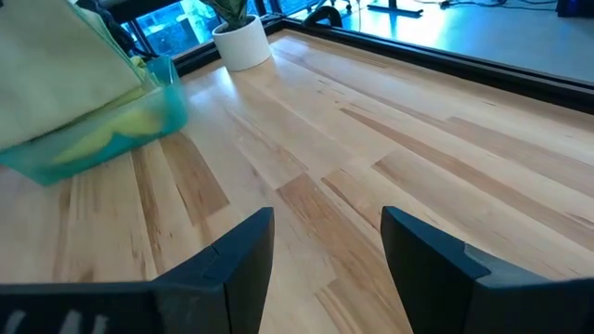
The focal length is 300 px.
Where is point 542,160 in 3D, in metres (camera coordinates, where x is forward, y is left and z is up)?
(0.257, -0.207, 0.007)

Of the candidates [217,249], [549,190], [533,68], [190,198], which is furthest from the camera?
[533,68]

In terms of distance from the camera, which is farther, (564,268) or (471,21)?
(471,21)

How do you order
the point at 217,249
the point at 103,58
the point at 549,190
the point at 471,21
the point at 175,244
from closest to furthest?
the point at 217,249, the point at 549,190, the point at 175,244, the point at 103,58, the point at 471,21

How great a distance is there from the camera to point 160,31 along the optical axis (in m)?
3.06

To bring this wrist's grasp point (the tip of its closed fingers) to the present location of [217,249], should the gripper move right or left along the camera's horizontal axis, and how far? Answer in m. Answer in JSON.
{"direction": "left", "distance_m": 0.031}

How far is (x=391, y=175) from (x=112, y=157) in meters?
0.41

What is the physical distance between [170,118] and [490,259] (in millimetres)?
470

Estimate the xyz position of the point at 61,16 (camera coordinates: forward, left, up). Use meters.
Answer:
(0.353, 0.285, 0.180)

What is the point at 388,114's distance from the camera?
0.36m

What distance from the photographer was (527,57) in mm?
1880

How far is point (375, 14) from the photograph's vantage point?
3174 mm

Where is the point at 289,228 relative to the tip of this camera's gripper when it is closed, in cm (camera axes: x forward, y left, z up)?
(16.2, 2.2, -3.6)

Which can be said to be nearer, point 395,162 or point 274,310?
point 274,310

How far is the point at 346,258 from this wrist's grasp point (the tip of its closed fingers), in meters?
0.14

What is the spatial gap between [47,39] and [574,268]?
0.56 m

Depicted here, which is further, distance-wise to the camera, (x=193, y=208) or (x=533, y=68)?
(x=533, y=68)

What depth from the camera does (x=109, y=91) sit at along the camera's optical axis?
1.334 ft

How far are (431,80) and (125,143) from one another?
1.460 ft

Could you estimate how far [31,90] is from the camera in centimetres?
37.3

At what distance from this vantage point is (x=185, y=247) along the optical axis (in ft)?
0.94

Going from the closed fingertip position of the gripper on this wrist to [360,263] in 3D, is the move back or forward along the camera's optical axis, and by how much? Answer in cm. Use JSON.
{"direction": "forward", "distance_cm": 12.1}

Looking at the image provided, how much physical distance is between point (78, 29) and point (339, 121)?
34.0 cm

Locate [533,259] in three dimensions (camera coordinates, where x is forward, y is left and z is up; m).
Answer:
(0.200, -0.155, -0.061)

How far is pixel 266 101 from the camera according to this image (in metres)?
0.47

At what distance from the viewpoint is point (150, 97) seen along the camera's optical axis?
0.43m

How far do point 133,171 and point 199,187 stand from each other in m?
0.13
